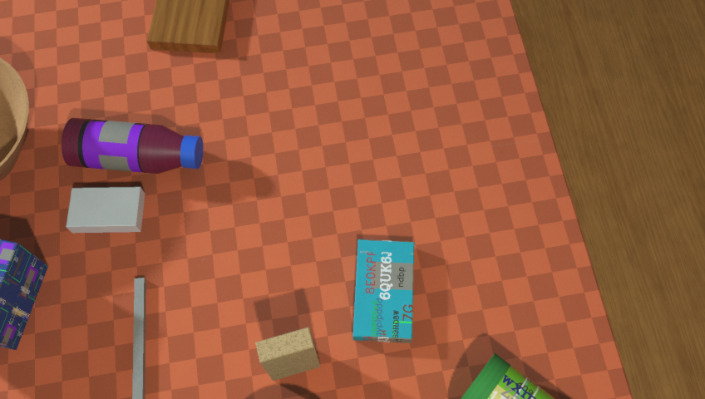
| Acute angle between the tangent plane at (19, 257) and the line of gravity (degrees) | 0 |
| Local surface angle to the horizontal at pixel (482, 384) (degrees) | 7 |
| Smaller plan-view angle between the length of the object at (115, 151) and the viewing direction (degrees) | 82 |
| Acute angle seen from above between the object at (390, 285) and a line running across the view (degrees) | 87 |
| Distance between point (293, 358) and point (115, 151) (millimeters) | 253 |
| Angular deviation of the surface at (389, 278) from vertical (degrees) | 90 |
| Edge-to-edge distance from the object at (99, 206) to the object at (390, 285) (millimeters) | 198 |
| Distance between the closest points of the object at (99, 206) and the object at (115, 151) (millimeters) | 14 |
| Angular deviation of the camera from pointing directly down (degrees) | 23 |
